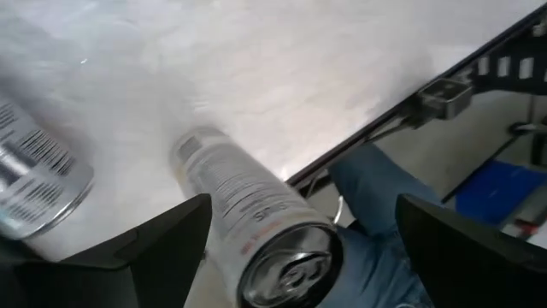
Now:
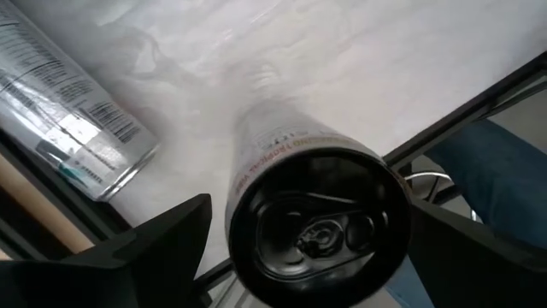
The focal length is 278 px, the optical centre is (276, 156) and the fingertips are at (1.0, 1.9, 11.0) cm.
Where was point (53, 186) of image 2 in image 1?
out of view
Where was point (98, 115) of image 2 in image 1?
[29, 150]
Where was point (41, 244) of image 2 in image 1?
out of view
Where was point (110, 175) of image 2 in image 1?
[46, 213]
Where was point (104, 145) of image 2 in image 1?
[38, 183]
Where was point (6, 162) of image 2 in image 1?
out of view
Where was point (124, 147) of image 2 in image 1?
[62, 183]
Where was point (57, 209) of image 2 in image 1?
out of view
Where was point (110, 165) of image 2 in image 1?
[47, 203]
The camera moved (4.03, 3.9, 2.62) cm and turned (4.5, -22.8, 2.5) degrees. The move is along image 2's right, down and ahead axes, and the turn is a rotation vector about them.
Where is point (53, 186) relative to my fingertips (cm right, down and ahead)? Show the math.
In image 1: out of view, so can't triangulate
Depth by eye ≈ 20.0 cm
Right of the camera ≈ -16.3 cm
Down from the camera ≈ 2.1 cm
Offset = (right, down, depth) - fingertips = (-16.3, 2.1, 20.0) - (1.0, 1.9, 11.0) = (-17.3, 0.2, 9.0) cm
Between the fingers? no
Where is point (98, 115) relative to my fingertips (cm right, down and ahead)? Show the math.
In image 1: (29, 150)
Lens distortion: small
With the camera's turn undone = (29, 150) rotated by (-4.5, 22.8, -2.5) degrees = (181, 178)
Disparity in x = 181 - 98 = 83 px
Pixels from centre = 181 - 276 = -95 px
Depth = (focal length * move right - pixels from centre * move ahead) / disparity = (278 * 4.03 - (-95) * 2.62) / 83 = (1120.34 - (-248.9)) / 83 = 1369.24 / 83 = 16.5 cm
Right of the camera ≈ -10.7 cm
Down from the camera ≈ -2.5 cm
Offset = (right, down, depth) - fingertips = (-10.7, -2.5, 16.5) - (1.0, 1.9, 11.0) = (-11.7, -4.4, 5.5) cm
Between the fingers? no
